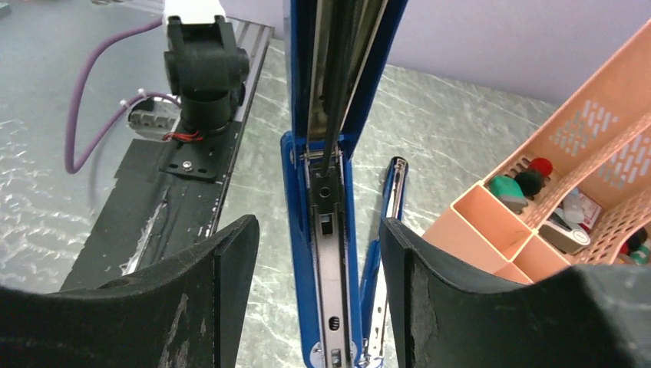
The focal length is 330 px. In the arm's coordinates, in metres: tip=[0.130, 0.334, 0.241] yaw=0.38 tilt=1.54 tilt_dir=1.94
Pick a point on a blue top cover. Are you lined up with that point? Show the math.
Blue top cover: at (338, 69)
Going straight down, the gripper lands at: (318, 224)
Offset right in the picture ≈ -0.009 m (measured parallel to the ground, though from here the point appears right of the landing spot)
Offset up in the picture ≈ 0.012 m
Picture right, in the arm's axes = (cos(yaw), sin(yaw)) = (cos(0.38), sin(0.38)) = (0.929, 0.371)
Picture up, in the arm's axes = (-sin(yaw), cos(yaw)) = (-0.371, 0.929)
Move = offset right × picture right + offset up × picture up = -0.009 × (0.929, 0.371) + 0.012 × (-0.371, 0.929) = (-0.013, 0.008) m
Target = tip + move = (0.130, 0.334) + (-0.013, 0.008) = (0.117, 0.342) m
Length of the move = √((-0.013)² + 0.008²) = 0.015 m
Lined up (within 0.02 m)? 0.015 < 0.02, so yes
